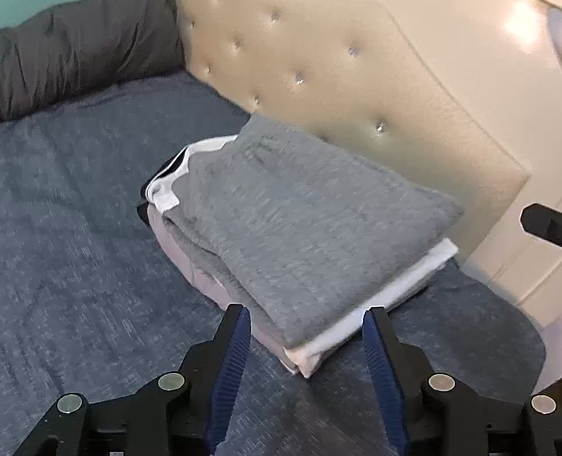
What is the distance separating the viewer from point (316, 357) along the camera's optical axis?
10.60 inches

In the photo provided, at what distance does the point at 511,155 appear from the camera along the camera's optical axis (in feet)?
1.410

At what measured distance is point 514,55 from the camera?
0.362 meters

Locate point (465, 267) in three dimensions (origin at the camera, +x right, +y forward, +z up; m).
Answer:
(0.332, 0.573, -0.074)

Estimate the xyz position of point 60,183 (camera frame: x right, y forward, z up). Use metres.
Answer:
(-0.410, 0.559, 0.080)

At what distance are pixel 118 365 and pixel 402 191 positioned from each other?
385mm

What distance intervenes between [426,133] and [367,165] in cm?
20.5

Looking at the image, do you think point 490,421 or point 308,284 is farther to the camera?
point 308,284

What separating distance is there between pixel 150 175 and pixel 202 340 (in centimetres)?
33.3

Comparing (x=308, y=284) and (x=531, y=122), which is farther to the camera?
(x=531, y=122)

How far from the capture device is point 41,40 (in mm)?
606

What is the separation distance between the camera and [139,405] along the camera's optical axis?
0.067m

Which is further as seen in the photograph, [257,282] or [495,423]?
[257,282]

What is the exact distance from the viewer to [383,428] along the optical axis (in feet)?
1.172

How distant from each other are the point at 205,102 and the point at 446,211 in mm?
622

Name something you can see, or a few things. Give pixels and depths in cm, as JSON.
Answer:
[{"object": "folded grey garment", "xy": [304, 231], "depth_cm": 30.6}]

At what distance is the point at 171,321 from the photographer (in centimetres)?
43.2

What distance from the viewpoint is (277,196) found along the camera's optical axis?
0.337 meters
